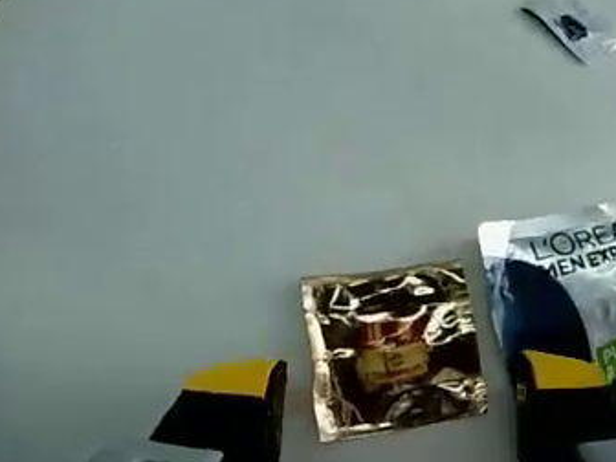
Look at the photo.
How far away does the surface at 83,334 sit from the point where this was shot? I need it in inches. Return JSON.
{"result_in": 6.0}

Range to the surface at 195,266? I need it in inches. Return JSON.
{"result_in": 6.3}

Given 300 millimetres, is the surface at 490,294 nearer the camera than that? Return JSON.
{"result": true}

